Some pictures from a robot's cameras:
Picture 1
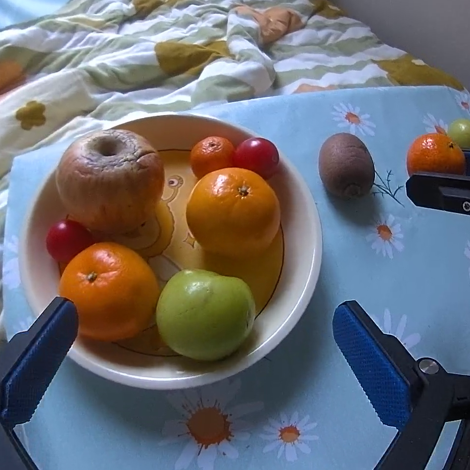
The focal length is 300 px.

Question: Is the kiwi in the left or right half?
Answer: right

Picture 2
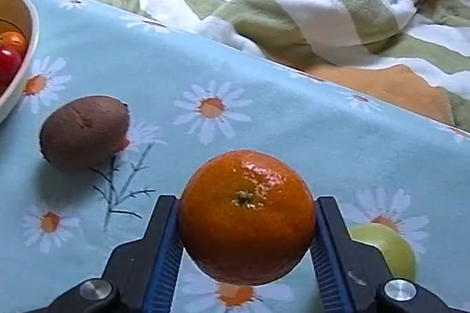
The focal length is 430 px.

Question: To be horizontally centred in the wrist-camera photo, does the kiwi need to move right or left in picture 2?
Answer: right

